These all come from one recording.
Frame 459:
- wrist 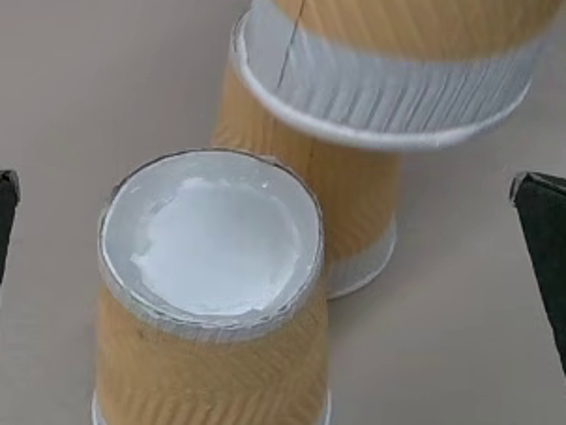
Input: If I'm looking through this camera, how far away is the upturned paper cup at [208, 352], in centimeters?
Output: 15.4 cm.
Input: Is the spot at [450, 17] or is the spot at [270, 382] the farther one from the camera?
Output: The spot at [270, 382].
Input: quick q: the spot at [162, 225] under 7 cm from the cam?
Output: No.
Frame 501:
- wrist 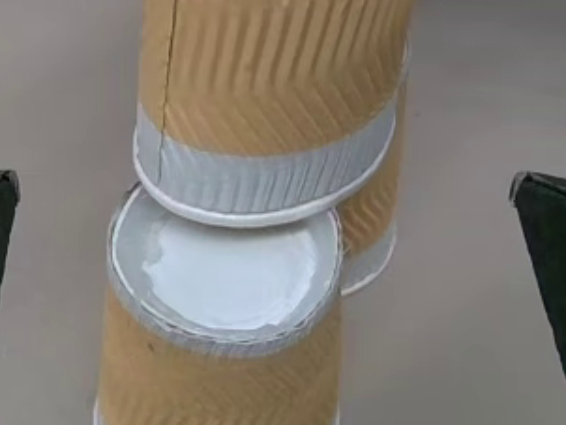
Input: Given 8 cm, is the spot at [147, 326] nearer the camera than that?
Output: No.
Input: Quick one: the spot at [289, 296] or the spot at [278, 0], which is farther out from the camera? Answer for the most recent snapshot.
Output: The spot at [289, 296].
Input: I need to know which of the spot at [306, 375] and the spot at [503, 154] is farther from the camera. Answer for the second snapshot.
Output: The spot at [503, 154].
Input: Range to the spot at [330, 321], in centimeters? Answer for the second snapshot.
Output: 16.2 cm.
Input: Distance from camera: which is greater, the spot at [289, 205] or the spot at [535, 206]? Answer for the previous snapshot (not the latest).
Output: The spot at [289, 205].
